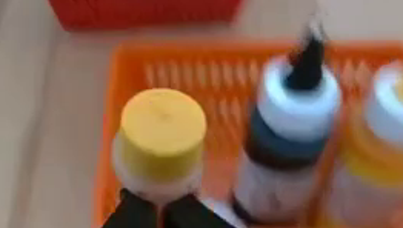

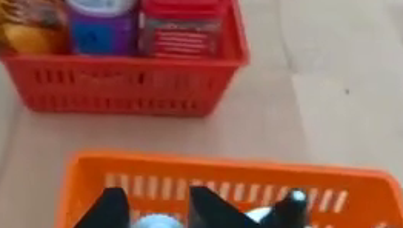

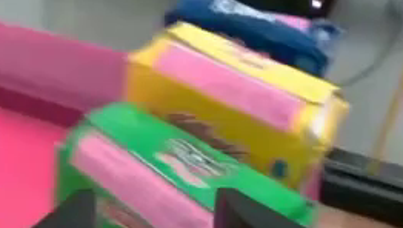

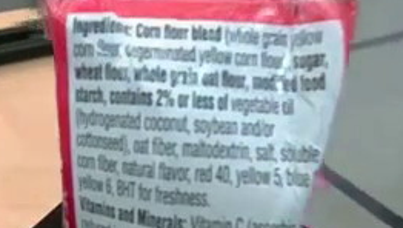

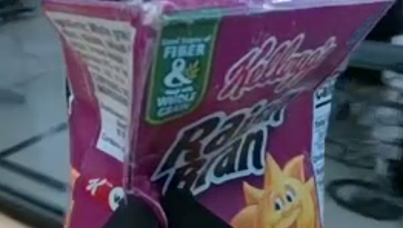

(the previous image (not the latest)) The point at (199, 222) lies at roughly 70 millimeters from the camera.
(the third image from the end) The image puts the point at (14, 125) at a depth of 331 millimeters.
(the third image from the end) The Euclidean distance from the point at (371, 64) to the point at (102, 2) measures 1216 millimeters.
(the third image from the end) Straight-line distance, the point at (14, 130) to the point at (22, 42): 63 millimeters.
